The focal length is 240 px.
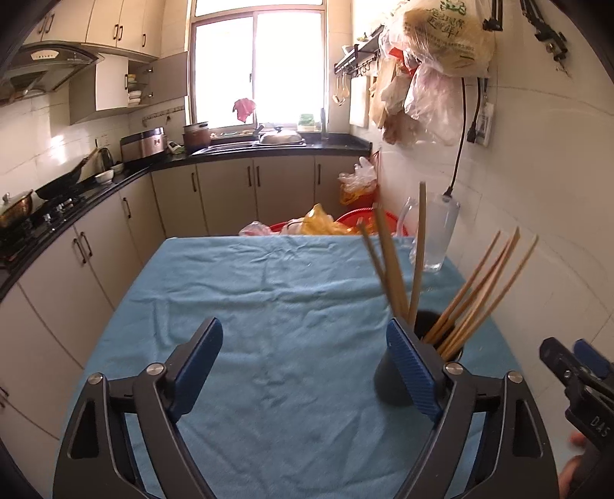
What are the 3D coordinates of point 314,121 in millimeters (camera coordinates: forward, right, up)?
(1670, 70, 1074)

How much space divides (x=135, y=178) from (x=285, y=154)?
36.79 inches

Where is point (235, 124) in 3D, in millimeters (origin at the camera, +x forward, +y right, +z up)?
(1696, -583, 1095)

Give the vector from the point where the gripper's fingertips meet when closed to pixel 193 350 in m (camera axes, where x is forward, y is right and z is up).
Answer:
(-0.047, -0.046, -0.004)

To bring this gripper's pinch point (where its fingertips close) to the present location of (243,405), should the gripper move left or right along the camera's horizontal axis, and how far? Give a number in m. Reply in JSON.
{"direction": "left", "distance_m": 0.073}

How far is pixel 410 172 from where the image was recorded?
0.854 meters

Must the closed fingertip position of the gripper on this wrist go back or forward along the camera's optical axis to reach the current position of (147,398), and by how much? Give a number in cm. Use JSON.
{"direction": "back", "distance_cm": 7.7}

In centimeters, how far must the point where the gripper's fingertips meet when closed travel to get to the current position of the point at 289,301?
25.8

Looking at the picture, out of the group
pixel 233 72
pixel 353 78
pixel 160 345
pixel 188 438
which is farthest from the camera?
pixel 233 72

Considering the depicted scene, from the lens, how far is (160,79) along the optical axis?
1271 mm

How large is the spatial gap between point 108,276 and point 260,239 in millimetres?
971

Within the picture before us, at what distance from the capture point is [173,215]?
4.729 ft

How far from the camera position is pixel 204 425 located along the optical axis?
0.666 feet

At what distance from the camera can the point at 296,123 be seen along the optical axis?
1707mm

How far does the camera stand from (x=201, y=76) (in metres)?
1.413

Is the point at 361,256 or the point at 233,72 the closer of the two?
the point at 361,256

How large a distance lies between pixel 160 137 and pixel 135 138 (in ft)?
0.635

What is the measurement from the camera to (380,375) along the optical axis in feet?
0.783

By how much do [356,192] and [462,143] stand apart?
71.7 cm

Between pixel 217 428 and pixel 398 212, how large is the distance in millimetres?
1036

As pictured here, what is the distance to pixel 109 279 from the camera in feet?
2.922

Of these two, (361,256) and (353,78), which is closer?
(361,256)

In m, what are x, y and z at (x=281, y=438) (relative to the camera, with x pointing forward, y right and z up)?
(0.202, -0.027, -0.200)

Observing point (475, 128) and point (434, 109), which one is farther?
point (434, 109)

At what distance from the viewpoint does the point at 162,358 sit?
27.1 cm

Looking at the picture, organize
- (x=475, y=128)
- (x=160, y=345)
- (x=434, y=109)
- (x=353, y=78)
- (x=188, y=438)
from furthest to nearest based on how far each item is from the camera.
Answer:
1. (x=353, y=78)
2. (x=434, y=109)
3. (x=475, y=128)
4. (x=160, y=345)
5. (x=188, y=438)

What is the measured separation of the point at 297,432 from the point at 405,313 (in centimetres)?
17.5
